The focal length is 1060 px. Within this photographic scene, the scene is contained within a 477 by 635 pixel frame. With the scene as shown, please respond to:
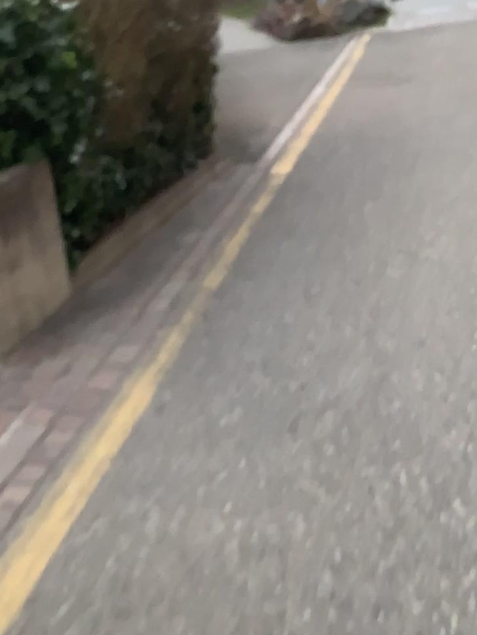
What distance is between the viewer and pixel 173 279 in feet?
16.2

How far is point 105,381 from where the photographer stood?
12.7 ft

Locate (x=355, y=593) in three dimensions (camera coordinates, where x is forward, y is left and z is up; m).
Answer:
(2.44, -0.26, -0.61)

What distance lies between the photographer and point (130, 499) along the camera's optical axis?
299 centimetres

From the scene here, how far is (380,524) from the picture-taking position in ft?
8.88

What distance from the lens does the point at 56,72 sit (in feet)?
14.9

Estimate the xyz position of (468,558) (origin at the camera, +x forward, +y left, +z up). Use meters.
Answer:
(2.52, -0.53, -0.55)

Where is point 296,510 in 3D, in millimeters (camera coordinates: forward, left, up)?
(2829, -150, -500)

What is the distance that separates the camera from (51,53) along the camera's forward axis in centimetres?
450

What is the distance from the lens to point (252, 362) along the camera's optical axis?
12.7 ft

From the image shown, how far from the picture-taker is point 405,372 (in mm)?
3609

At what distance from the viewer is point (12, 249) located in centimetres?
431
